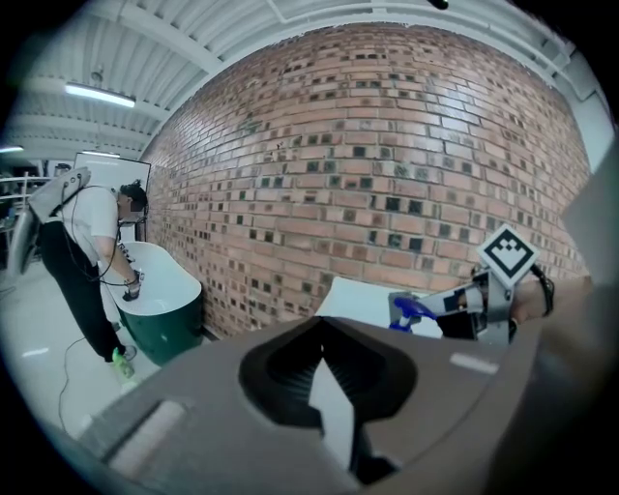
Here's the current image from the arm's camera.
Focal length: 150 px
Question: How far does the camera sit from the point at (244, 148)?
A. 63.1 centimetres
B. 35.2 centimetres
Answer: A

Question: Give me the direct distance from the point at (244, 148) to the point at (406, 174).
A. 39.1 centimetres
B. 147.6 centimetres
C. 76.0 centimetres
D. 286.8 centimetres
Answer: C

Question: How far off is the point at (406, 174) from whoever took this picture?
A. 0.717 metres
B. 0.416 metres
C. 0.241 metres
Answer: B

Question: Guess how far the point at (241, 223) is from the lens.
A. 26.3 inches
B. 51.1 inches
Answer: A

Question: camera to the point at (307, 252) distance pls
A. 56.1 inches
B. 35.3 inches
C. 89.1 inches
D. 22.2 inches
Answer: D

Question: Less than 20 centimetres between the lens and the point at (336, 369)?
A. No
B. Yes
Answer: B

